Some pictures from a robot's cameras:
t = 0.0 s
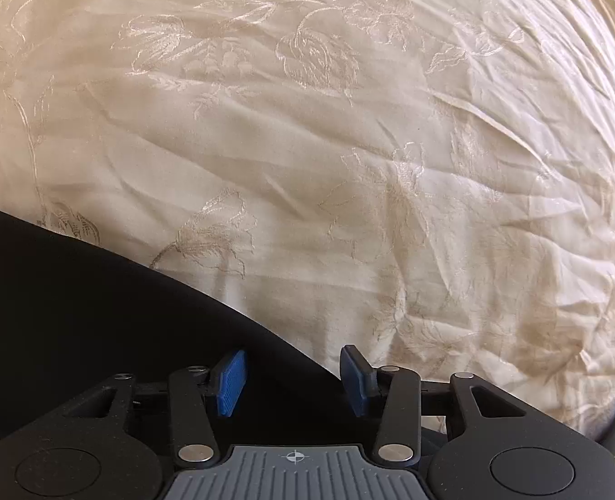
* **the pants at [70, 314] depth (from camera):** 12 centimeters.
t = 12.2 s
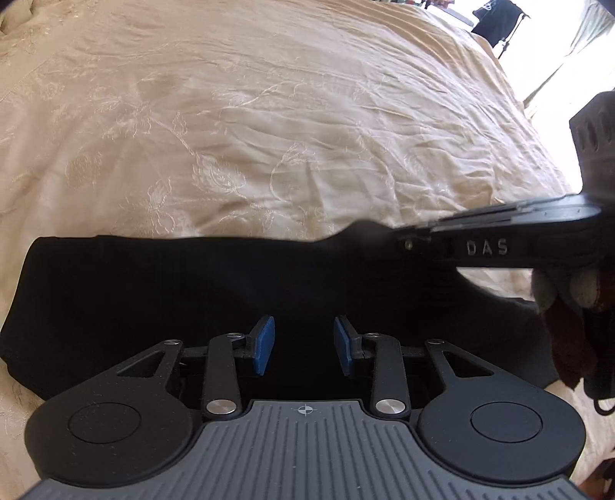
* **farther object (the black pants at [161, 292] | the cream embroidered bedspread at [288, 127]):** The cream embroidered bedspread.
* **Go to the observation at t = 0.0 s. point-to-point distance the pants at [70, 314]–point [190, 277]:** 6 centimeters.
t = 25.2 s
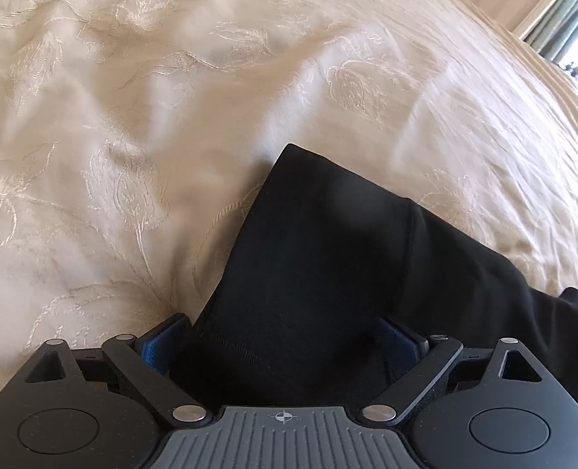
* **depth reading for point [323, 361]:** 13 centimeters.
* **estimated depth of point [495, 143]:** 34 centimeters.
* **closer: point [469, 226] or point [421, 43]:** Point [469, 226].
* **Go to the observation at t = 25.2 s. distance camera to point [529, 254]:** 27 centimeters.
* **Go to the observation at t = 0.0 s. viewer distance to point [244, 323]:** 13 centimeters.
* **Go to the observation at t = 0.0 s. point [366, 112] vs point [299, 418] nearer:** Point [299, 418].
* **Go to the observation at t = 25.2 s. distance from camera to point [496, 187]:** 29 centimeters.
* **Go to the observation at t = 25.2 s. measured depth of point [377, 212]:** 18 centimeters.
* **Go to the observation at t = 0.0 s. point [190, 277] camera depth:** 15 centimeters.
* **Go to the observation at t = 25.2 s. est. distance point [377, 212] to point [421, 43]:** 39 centimeters.
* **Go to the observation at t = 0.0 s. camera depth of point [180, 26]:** 16 centimeters.
